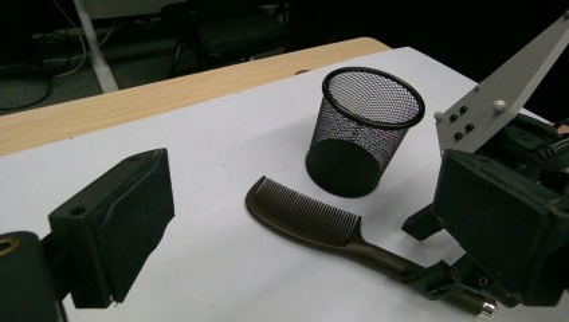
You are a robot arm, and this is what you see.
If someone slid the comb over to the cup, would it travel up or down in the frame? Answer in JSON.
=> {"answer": "up"}
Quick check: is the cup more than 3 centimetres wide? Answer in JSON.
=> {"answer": true}
